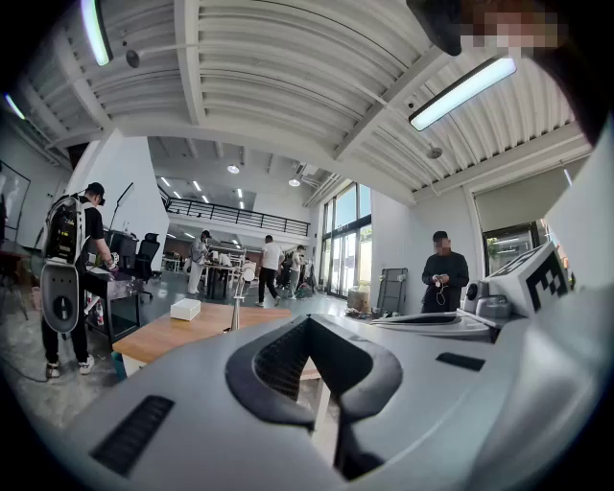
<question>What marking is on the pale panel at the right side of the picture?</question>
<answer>It has a black and white blocky square pattern, like a printed marker.</answer>
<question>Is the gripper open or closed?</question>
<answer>The gripper looks open, with a gap between its two dark sides.</answer>
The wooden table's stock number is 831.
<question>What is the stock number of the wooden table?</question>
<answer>831</answer>
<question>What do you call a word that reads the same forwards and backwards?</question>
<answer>A palindrome</answer>
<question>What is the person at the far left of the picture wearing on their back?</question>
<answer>A backpack</answer>
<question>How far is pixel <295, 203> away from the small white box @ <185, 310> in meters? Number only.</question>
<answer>6.92</answer>
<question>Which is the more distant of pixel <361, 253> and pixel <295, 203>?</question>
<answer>pixel <295, 203></answer>
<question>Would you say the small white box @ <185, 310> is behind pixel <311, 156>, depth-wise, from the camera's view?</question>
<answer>nope</answer>
